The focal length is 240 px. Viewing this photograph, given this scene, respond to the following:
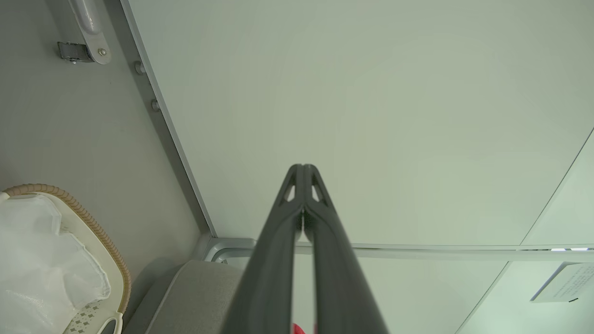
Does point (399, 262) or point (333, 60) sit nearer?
point (333, 60)

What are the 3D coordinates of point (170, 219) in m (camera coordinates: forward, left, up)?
(0.760, 0.416, -0.173)

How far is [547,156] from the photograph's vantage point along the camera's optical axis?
0.57 meters

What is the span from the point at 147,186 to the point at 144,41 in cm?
38.7

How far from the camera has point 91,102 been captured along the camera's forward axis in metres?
0.49

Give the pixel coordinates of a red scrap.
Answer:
(297,331)

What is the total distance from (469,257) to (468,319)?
0.49 m

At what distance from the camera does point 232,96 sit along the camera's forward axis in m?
0.59

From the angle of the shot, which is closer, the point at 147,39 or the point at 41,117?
the point at 41,117

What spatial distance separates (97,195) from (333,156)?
1.927 ft

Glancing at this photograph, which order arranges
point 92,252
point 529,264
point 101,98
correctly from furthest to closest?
point 529,264
point 101,98
point 92,252

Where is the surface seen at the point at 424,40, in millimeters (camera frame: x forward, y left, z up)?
(470, -270, 267)

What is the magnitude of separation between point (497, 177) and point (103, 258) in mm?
937

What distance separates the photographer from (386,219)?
784 mm

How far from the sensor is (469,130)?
0.56 meters

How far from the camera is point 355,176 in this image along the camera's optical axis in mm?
696

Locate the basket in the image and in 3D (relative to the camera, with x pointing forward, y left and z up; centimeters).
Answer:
(109,242), at (38.4, 31.7, -12.9)

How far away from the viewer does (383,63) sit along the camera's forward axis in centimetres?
51.0

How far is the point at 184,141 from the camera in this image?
68.6 centimetres
